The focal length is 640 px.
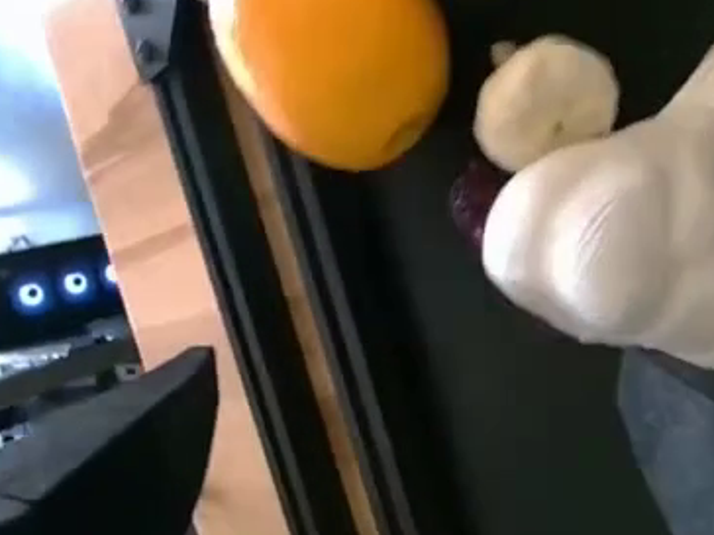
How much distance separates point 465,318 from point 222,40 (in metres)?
0.108

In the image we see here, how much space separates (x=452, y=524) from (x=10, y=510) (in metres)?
0.191

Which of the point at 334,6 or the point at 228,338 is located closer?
the point at 334,6

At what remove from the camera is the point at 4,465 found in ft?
0.216

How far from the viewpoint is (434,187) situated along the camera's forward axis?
196 mm

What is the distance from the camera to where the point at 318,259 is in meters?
0.225

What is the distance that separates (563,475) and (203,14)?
0.677 feet

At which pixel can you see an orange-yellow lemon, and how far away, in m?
(328, 32), 0.150 m

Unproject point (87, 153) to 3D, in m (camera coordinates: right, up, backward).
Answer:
(-0.142, 0.060, -0.334)

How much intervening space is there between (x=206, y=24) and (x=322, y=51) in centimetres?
11.4

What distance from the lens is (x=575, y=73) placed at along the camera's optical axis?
0.472ft

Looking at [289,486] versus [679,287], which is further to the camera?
[289,486]

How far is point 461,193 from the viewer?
177mm

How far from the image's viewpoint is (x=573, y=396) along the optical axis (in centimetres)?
18.0

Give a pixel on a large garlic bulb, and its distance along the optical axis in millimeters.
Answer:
[634, 240], 122 millimeters

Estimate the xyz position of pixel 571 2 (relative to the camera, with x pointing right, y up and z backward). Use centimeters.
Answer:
(5.3, 6.5, -15.4)

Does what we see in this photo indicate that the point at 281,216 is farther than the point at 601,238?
Yes

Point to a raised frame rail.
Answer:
(222, 198)

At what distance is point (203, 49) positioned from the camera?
0.821 feet

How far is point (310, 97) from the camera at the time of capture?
0.509ft
